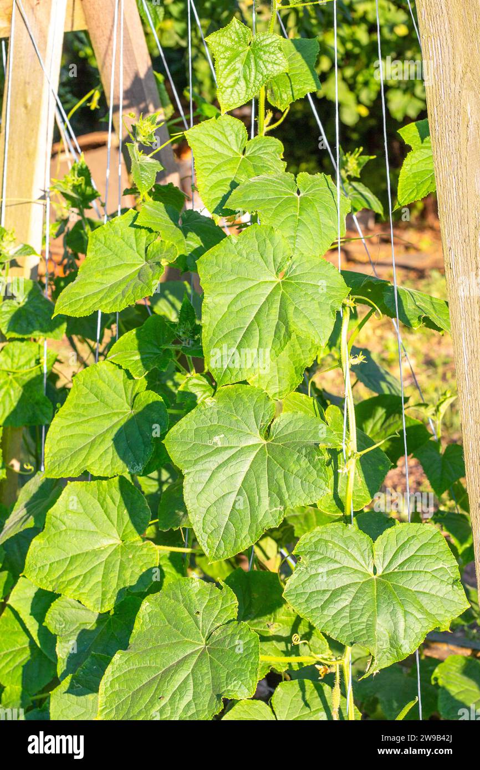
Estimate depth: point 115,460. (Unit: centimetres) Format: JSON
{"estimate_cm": 110.7}
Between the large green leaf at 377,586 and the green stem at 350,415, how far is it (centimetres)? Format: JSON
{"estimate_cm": 18.1}
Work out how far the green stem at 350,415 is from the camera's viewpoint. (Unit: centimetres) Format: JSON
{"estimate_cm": 107.9}
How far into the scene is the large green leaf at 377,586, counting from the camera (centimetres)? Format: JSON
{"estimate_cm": 100.2}
